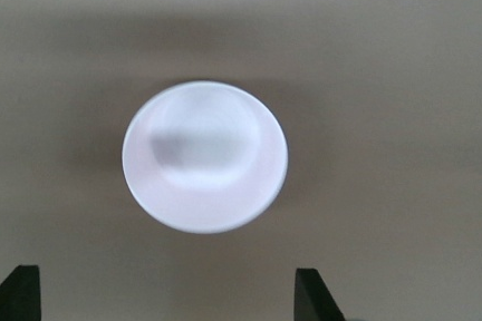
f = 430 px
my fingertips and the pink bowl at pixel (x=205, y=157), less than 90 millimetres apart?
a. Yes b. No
b. No
